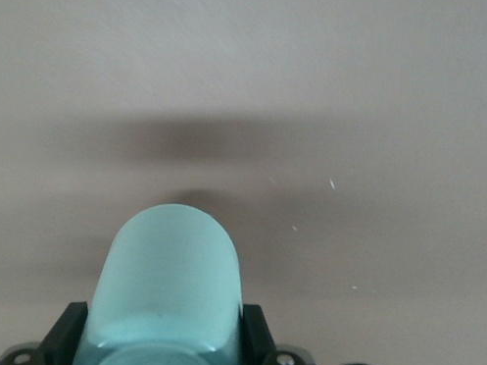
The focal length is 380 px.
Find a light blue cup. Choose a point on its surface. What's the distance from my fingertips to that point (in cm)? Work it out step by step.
Where the fingertips would meet: at (167, 322), depth ≈ 16.4 cm
Light blue cup: at (158, 356), depth ≈ 11.6 cm
Forward = object depth - fingertip depth = 11.6 - 16.4 = -4.8 cm
Right of the fingertips ≈ 0.0 cm
Down from the fingertips ≈ -0.7 cm
Straight-line distance = sqrt(forward^2 + right^2 + down^2) = sqrt((-4.8)^2 + 0.0^2 + (-0.7)^2) = 4.9 cm
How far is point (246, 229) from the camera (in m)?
0.262
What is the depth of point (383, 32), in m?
0.229
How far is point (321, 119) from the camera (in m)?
0.242
